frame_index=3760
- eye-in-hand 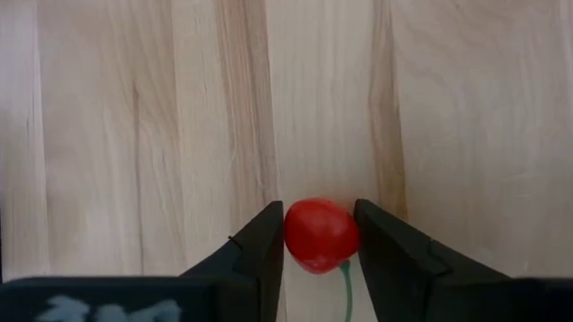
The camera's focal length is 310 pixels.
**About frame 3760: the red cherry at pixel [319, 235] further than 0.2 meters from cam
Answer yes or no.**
no

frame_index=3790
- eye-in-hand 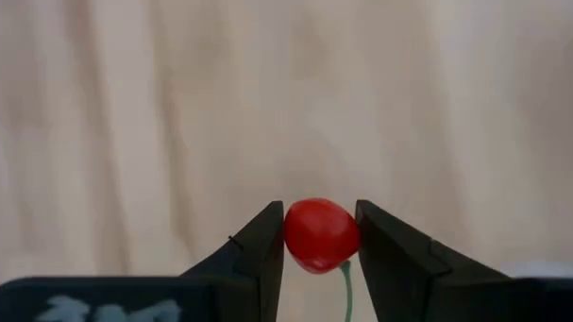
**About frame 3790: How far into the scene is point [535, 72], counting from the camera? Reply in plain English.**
Maybe 0.203 meters.

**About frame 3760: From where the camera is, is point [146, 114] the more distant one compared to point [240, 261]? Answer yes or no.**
yes

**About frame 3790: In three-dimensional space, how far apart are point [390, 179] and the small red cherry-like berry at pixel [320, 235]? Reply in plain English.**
roughly 0.130 meters

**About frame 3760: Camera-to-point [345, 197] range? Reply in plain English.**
Roughly 0.100 meters from the viewpoint.

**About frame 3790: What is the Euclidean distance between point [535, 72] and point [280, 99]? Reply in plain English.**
Approximately 0.174 meters.

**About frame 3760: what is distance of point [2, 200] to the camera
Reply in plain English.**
It's about 0.168 meters away.

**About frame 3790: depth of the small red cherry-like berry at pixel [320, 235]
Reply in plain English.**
Around 0.092 meters.

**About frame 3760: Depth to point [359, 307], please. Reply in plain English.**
Around 0.100 meters.

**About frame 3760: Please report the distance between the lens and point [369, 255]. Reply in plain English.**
0.089 meters.

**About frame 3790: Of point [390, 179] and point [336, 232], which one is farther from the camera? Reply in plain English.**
That's point [390, 179].

